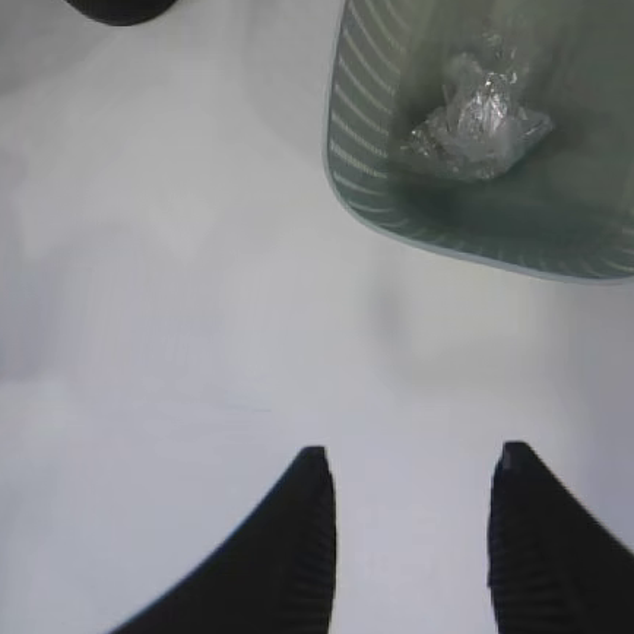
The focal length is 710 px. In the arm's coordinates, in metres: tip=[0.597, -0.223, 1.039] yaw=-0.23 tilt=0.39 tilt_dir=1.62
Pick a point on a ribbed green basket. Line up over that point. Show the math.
Ribbed green basket: at (384, 183)
Where the gripper would land: (451, 337)
Gap right in the picture ≈ -0.033 m
Gap up in the picture ≈ 0.078 m
Picture right, in the arm's axes = (cos(yaw), sin(yaw)) = (cos(-0.23), sin(-0.23)) = (0.974, -0.228)
Picture up, in the arm's axes = (-sin(yaw), cos(yaw)) = (0.228, 0.974)
Move = gap right × picture right + gap up × picture up = -0.033 × (0.974, -0.228) + 0.078 × (0.228, 0.974) = (-0.014, 0.083) m
New position = tip + move = (0.597, -0.223) + (-0.014, 0.083) = (0.583, -0.140) m
Length of the move = √((-0.014)² + 0.083²) = 0.084 m
Lined up to begin with (within 0.02 m)? 0.084 ≥ 0.02, so no
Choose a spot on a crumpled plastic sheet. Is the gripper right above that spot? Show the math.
Crumpled plastic sheet: at (478, 114)
Where the gripper would land: (451, 337)
Gap right in the picture ≈ 0.013 m
Gap up in the picture ≈ 0.105 m
Picture right, in the arm's axes = (cos(yaw), sin(yaw)) = (cos(-0.23), sin(-0.23)) = (0.974, -0.228)
Picture up, in the arm's axes = (-sin(yaw), cos(yaw)) = (0.228, 0.974)
Move = gap right × picture right + gap up × picture up = 0.013 × (0.974, -0.228) + 0.105 × (0.228, 0.974) = (0.037, 0.099) m
New position = tip + move = (0.597, -0.223) + (0.037, 0.099) = (0.634, -0.124) m
Length of the move = √(0.037² + 0.099²) = 0.106 m
Lined up (within 0.02 m)? 0.106 ≥ 0.02, so no
